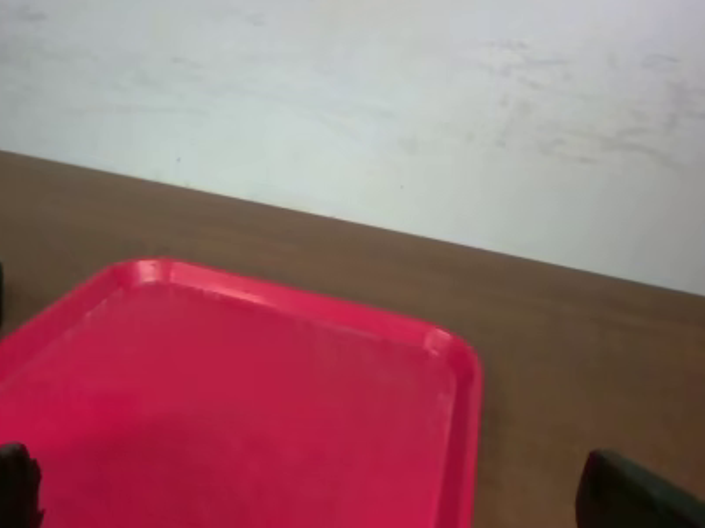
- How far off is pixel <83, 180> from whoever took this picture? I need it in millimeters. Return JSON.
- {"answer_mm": 648}
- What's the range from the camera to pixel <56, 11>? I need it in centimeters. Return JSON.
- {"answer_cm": 61.6}
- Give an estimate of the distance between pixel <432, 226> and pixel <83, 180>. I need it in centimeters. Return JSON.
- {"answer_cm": 41.1}
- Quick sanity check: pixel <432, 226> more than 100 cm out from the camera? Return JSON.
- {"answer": false}
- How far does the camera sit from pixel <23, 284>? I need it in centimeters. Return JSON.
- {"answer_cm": 44.1}
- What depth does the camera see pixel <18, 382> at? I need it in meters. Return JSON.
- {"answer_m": 0.339}
